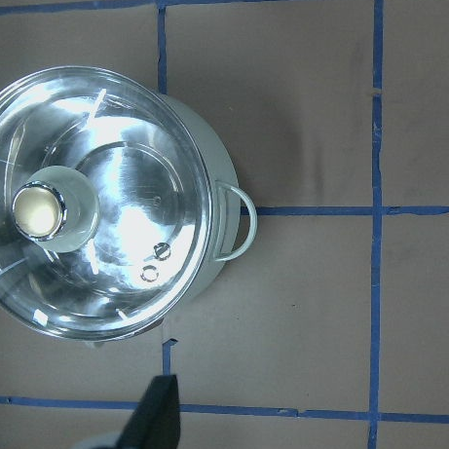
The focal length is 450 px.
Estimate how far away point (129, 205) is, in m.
0.500
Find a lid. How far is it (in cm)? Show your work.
Pixel: (88, 185)
Edges: (89, 67), (89, 339)
Apparent span = 339 - 67 = 272 px
Real span ≈ 24.2 cm
Distance from the camera = focal length · real span / apparent span = 450 · 24.2 / 272 = 40.0 cm
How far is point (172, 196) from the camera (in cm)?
49.1
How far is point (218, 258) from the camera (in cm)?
41.9
